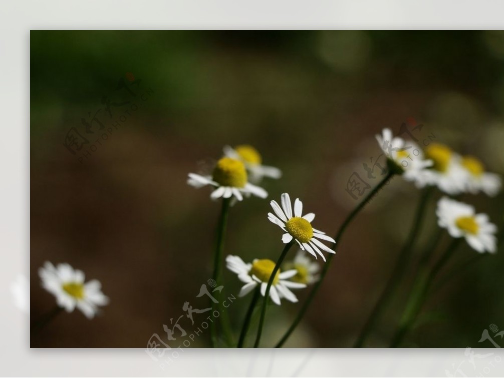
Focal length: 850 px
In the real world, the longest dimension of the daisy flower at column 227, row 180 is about 23 mm.
